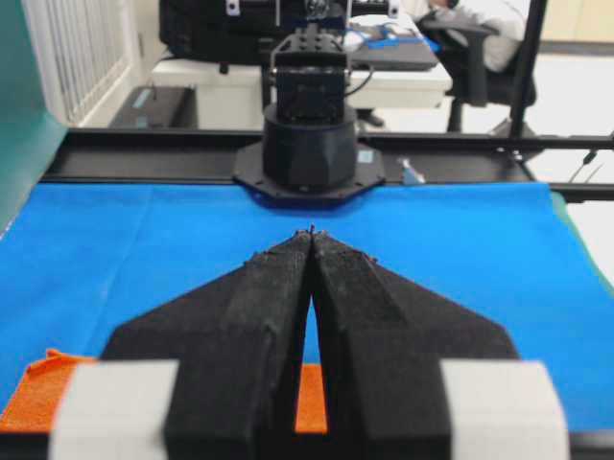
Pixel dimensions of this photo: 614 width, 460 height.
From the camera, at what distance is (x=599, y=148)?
943 mm

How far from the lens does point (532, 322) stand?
57.9cm

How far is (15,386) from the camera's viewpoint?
510 millimetres

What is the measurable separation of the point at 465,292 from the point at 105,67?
1.504 metres

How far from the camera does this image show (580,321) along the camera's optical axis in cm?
58.0

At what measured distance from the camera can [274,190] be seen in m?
0.769

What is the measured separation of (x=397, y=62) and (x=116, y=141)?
2.178 feet

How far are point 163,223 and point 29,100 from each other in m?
0.293

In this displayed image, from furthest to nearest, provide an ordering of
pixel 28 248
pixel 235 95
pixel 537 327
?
1. pixel 235 95
2. pixel 28 248
3. pixel 537 327

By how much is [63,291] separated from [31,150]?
0.293 metres

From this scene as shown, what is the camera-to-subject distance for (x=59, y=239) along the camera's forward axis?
70.1 cm

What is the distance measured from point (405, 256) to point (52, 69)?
113.1 cm

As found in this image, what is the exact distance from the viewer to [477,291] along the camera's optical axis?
61.9 centimetres

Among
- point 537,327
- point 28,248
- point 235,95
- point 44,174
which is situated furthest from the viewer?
point 235,95

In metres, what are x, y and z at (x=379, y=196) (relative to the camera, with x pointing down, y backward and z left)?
(-0.038, -0.785, -0.107)

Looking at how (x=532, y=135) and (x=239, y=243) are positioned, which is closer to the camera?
(x=239, y=243)

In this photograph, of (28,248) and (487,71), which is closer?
(28,248)

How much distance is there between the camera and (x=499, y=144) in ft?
3.051

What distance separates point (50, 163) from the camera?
2.820ft

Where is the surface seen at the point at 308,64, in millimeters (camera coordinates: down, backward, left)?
(-198, -748, -15)

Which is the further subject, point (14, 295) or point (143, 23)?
point (143, 23)

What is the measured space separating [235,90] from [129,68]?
77.9 centimetres

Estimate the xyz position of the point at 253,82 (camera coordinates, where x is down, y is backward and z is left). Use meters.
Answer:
(-0.331, -1.407, 0.098)
